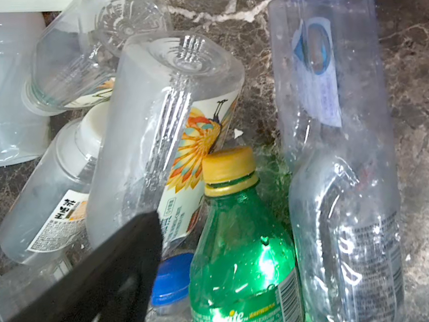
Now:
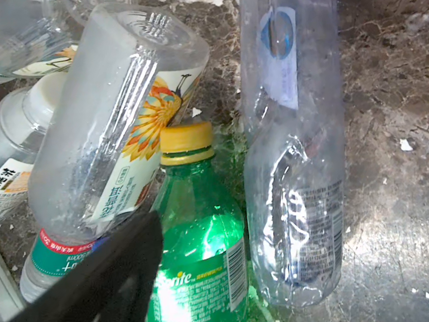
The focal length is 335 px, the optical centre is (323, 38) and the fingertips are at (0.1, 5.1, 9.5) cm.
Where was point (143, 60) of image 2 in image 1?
[176, 91]
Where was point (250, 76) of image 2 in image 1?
[288, 96]
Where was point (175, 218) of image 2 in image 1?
[224, 248]
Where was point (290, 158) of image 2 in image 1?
[338, 181]
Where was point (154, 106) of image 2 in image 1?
[193, 136]
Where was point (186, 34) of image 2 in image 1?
[219, 56]
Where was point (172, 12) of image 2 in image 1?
[205, 32]
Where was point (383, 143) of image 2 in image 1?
out of view
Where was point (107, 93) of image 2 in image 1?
[145, 127]
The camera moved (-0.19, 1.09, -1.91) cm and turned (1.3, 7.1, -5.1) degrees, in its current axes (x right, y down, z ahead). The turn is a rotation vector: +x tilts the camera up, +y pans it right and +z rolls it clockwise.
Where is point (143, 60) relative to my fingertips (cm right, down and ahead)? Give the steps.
Same point in image 1: (176, 91)
Lens distortion: small
Corrected for the turn = (176, 91) rotated by (-1.3, -7.1, 5.1) degrees = (118, 86)
Disparity in y = 86 - 60 = 26 px
Pixels from centre = 86 - 38 = 48 px
Depth = (focal length * move down - pixels from centre * move ahead) / disparity = (335 * 1.09 - 48 * (-1.91)) / 26 = (365.15 - (-91.68)) / 26 = 456.83 / 26 = 17.6 cm
Right of the camera = (x - centre x) * depth / focal length = (143 - 323) * 17.6 / 335 = -9.5 cm
Down from the camera = (y - centre y) * depth / focal length = (60 - 38) * 17.6 / 335 = 1.2 cm
Offset = (right, down, depth) - fingertips = (-9.5, 1.2, 17.6) - (0.1, 5.1, 9.5) = (-9.6, -3.9, 8.1) cm
Would the fingertips close on that exact spot? no
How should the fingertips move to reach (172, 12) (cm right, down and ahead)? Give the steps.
Same point in image 1: (205, 32)
Lens distortion: small
Corrected for the turn = (205, 32) rotated by (-1.3, -7.1, 5.1) degrees = (157, 27)
Disparity in x = 157 - 172 = -15 px
Pixels from centre = 157 - 323 = -166 px
Depth = (focal length * move right - pixels from centre * move ahead) / disparity = (335 * (-0.19) - (-166) * (-1.91)) / (-15) = (-63.65 - 317.06) / (-15) = -380.71 / (-15) = 25.4 cm
Right of the camera: about -11.5 cm
Down from the camera: about -1.8 cm
Offset = (right, down, depth) - fingertips = (-11.5, -1.8, 25.4) - (0.1, 5.1, 9.5) = (-11.6, -6.9, 15.9) cm
Would the fingertips close on that exact spot? no
